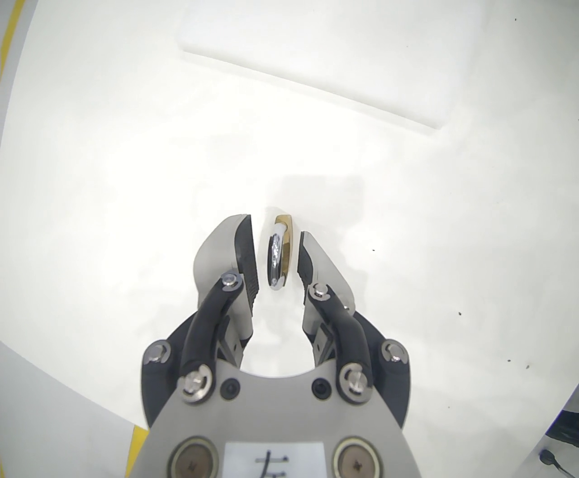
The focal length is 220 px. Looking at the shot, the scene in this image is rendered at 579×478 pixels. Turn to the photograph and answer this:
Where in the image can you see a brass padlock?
[286, 258]

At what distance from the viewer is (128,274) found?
0.184 m

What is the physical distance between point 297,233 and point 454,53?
0.167 metres

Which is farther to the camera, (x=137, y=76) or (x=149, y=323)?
(x=149, y=323)

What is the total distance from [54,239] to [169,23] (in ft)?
0.685

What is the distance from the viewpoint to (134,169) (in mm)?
170

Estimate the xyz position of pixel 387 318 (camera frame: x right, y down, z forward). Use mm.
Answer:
(84, 63, 168)

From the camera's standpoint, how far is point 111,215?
177mm

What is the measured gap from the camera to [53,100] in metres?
0.168

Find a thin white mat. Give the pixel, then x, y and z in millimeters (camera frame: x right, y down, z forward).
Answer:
(339, 54), at (39, -128, 143)

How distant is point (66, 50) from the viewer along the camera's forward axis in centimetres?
16.1

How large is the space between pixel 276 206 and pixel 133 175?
0.392 feet

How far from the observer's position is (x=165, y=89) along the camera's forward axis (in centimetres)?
15.8

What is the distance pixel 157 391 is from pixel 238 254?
0.168 ft

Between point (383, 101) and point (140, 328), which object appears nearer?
point (383, 101)

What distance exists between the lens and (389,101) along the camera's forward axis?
145 mm

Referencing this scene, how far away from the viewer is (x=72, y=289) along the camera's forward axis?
0.193 metres

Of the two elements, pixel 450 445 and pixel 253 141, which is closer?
pixel 253 141

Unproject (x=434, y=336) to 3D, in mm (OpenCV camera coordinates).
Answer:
(122, 77, 167)
